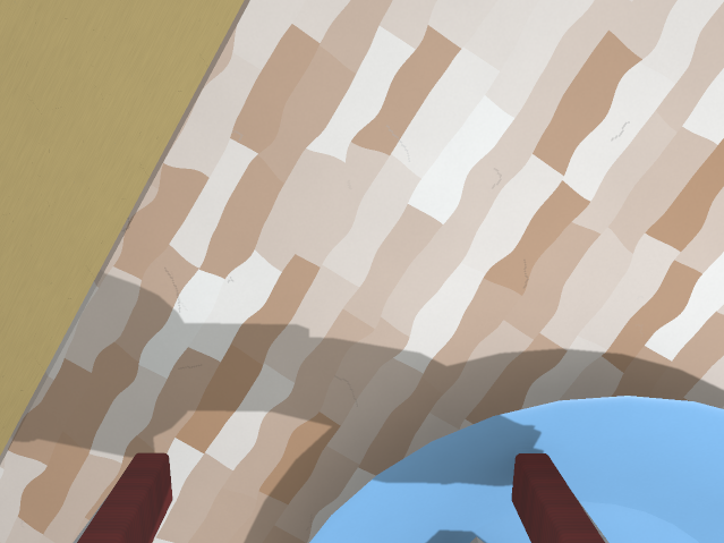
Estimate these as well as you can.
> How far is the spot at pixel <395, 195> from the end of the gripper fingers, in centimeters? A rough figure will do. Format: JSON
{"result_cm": 8}
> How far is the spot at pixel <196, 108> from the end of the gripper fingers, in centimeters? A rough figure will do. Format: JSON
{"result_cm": 11}
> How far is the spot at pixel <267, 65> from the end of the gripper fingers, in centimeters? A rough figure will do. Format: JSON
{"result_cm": 11}
